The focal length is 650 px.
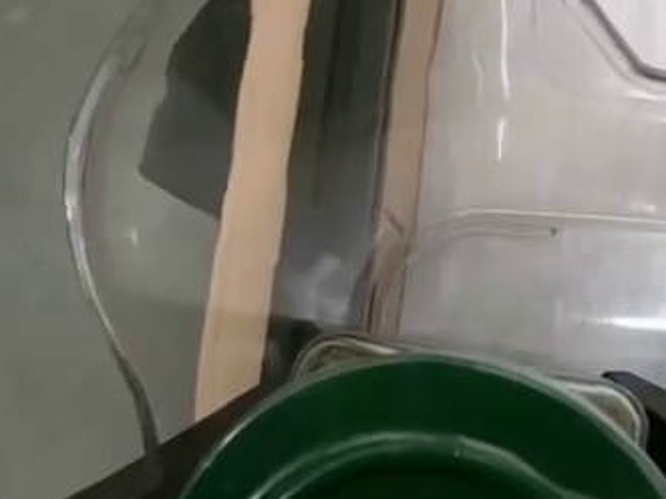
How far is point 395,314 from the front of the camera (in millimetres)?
164

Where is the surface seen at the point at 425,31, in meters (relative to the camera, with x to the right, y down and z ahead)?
(0.025, -0.057, 0.172)

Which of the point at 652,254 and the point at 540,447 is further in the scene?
the point at 652,254

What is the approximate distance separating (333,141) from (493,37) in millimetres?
50

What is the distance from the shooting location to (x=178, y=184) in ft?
0.59

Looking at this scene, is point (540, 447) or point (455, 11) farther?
point (455, 11)

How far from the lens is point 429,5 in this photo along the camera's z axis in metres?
0.17

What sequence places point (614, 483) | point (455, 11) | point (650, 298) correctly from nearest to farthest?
point (614, 483)
point (650, 298)
point (455, 11)

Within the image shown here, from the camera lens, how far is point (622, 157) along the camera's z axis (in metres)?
0.16

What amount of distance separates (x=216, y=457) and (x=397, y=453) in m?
0.02

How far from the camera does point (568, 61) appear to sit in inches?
6.41

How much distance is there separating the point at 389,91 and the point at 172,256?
7.3 centimetres

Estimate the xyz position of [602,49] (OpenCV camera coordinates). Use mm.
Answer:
(68, -51, 161)

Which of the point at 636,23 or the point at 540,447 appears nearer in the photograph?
the point at 540,447

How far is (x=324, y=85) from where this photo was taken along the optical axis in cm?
16.6

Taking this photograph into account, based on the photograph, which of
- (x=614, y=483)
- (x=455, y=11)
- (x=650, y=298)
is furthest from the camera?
(x=455, y=11)

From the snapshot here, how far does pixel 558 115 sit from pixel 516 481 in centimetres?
12.7

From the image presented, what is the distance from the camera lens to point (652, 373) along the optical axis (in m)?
0.15

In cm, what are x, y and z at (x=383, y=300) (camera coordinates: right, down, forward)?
(1.3, 1.3, 16.4)

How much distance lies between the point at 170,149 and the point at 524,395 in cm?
14.4

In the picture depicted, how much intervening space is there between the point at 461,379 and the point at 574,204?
11.2cm

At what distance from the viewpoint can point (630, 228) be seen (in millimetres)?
154

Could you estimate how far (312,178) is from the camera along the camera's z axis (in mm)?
165
